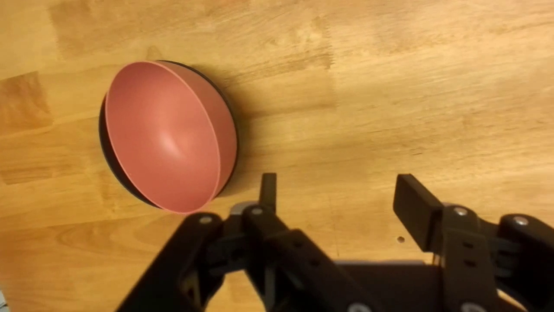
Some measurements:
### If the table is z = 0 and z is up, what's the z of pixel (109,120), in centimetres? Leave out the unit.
6.3

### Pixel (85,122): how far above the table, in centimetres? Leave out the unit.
0.0

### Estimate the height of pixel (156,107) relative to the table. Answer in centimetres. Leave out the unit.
1.8

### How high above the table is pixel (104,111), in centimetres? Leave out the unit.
6.6

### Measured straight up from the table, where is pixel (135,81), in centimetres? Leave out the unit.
5.5

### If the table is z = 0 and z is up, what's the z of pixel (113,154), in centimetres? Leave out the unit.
6.0

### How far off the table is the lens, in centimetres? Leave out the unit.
38.4

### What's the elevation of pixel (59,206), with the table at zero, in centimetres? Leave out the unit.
0.0

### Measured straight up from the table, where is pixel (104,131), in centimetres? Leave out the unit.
6.4

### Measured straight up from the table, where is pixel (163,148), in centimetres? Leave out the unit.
1.8

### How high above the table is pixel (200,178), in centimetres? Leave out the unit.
2.6

